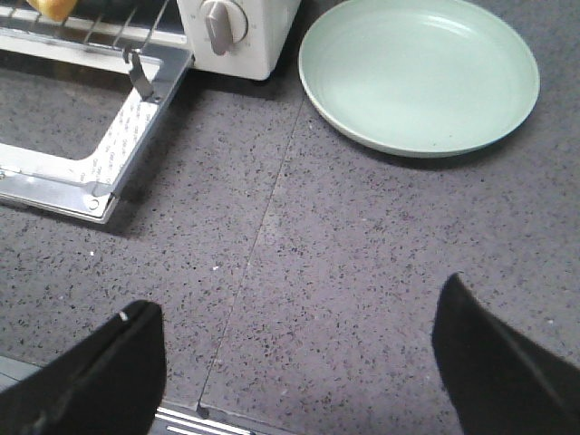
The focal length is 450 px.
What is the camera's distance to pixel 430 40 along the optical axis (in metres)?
0.421

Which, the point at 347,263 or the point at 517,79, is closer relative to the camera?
the point at 347,263

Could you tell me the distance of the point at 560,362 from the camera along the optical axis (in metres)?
0.080

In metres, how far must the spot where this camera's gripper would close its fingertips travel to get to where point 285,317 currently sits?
0.175

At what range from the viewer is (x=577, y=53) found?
42.2 cm

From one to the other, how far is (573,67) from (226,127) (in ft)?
1.054

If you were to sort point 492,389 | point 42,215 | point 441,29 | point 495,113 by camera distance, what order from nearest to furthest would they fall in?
1. point 492,389
2. point 42,215
3. point 495,113
4. point 441,29

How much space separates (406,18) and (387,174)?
7.02 inches

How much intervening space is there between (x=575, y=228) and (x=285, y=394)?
233mm

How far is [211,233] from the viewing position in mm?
322

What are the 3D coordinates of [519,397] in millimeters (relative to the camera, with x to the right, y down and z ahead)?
(39, 32, 76)

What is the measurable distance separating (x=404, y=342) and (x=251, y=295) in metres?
0.101

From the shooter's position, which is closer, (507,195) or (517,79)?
(507,195)

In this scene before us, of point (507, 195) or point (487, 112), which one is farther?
point (487, 112)

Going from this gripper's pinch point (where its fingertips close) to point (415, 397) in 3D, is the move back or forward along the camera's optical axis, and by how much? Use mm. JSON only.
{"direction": "forward", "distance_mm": 144}

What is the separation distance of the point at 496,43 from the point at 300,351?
1.053 feet

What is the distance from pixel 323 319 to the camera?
0.940 feet

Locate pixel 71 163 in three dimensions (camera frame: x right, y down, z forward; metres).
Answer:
(-0.152, -0.031, 0.317)

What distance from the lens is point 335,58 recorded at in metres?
0.407

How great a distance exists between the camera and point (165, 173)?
0.352 m

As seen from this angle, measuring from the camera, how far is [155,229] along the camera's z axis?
324 mm

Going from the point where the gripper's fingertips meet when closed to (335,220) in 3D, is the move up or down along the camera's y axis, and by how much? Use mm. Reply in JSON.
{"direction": "up", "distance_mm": 22}

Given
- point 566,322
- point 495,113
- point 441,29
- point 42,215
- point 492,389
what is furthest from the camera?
point 441,29

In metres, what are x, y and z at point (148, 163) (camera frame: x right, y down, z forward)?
(-0.111, -0.035, 0.358)

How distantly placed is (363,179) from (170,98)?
162 mm

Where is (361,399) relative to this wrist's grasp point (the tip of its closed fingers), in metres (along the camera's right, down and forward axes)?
(0.040, 0.080, 0.144)

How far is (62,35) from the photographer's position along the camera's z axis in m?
0.381
